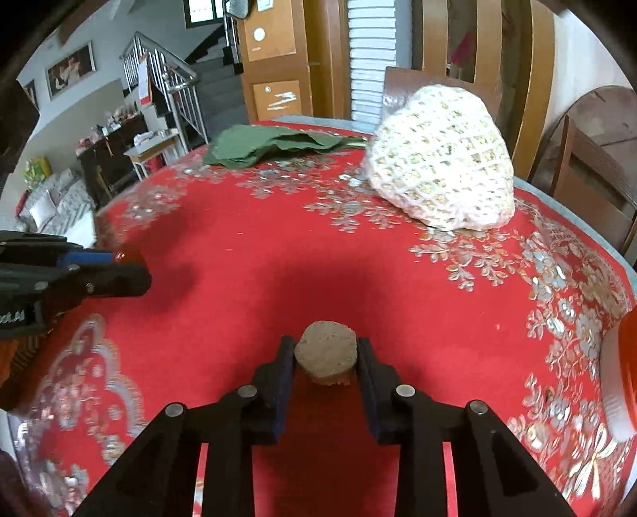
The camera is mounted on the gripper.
Q1. Was the camera aimed too far left to have the white cover seen at (438, 160) centred?
A1. Yes

Q2. To bring the red patterned cloth seen at (503, 316) to the middle of the view, should the image content be dragged left or right?
A2. Left

Q3. Which side of the image, right or left, is nearer to the white cover seen at (438, 160)?
A3. Right

